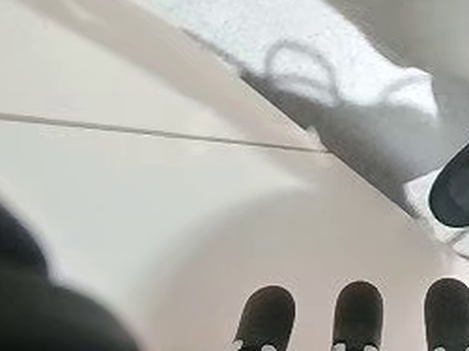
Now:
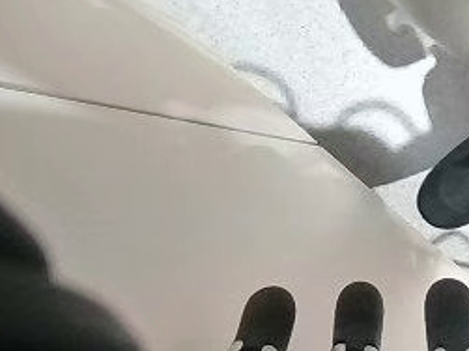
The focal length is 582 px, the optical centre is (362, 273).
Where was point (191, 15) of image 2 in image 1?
[201, 31]
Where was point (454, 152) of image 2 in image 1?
[462, 152]
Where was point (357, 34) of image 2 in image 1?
[363, 41]
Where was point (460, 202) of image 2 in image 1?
out of view
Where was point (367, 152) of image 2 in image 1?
[377, 155]
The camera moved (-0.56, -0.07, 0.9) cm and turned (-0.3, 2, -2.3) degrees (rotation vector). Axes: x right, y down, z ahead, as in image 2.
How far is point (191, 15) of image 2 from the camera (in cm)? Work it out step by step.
Match in image 1: (201, 31)
Lens distortion: too large to triangulate
Estimated depth ≈ 55.1 cm
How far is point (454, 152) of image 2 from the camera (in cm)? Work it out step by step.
Match in image 1: (462, 152)
Lens distortion: small
Without the rotation = (462, 152) rotated by (0.3, -2, 2.3) degrees = (446, 153)
Parallax in x = 446 - 454 = -8 px, too small to triangulate
Estimated depth ≈ 52.2 cm
